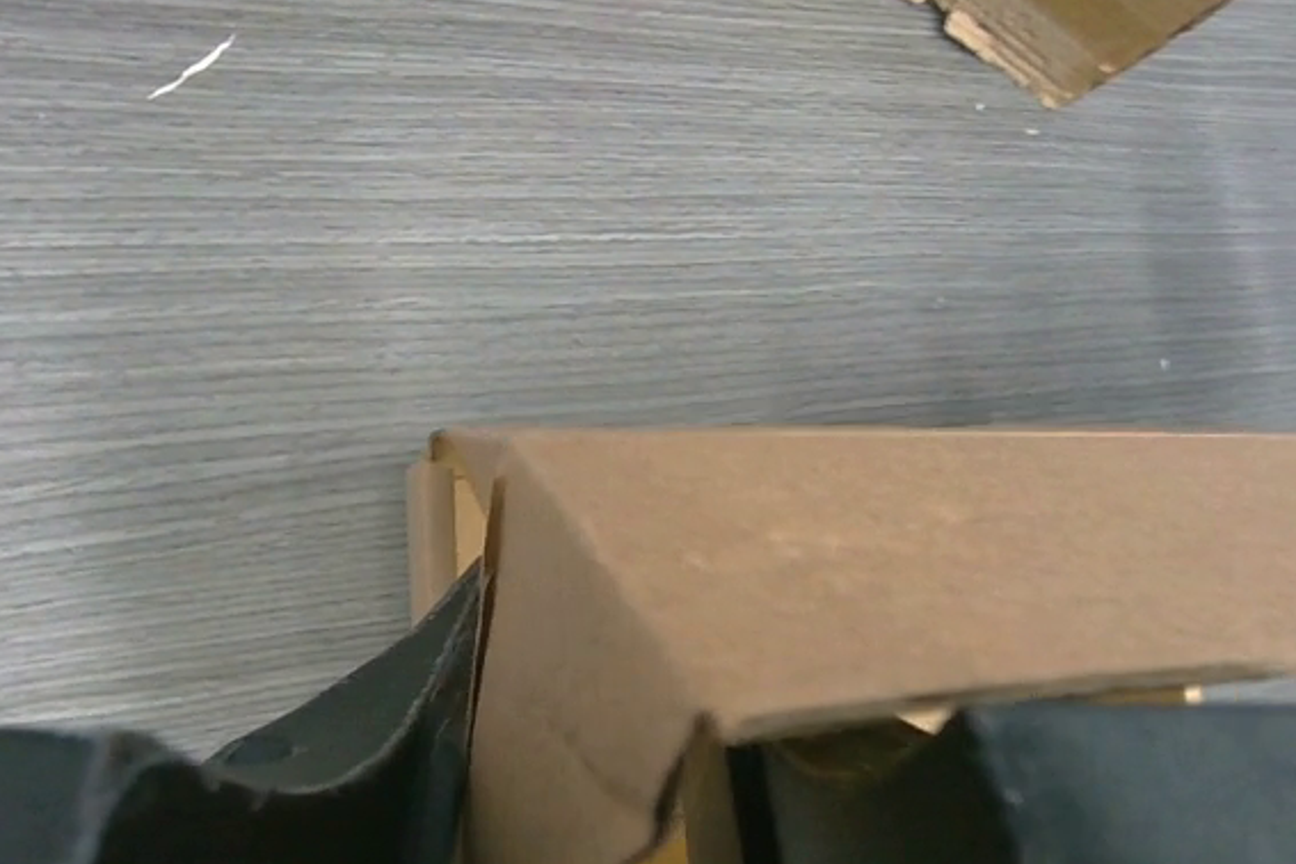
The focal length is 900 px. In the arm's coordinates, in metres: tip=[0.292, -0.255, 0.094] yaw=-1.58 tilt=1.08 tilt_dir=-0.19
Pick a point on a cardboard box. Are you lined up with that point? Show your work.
Cardboard box: pixel (1061, 5)
Where the gripper would land, going straight down: (496, 604)
Offset right in the image ≈ 0.160 m
Offset up in the image ≈ 0.179 m
Image right, in the arm's axes = (cos(yaw), sin(yaw)) = (cos(-1.58), sin(-1.58)) = (-0.009, -1.000)
Image up, in the arm's axes = (-sin(yaw), cos(yaw)) = (1.000, -0.009)
Move = offset right · image right + offset up · image up = 0.160 · (-0.009, -1.000) + 0.179 · (1.000, -0.009) = (0.178, -0.162) m
Goal = tip + move = (0.292, -0.255) + (0.178, -0.162) = (0.470, -0.417) m
Length of the move = √(0.178² + (-0.162)²) = 0.241 m
Lined up (within 0.02 m)? 0.241 ≥ 0.02, so no
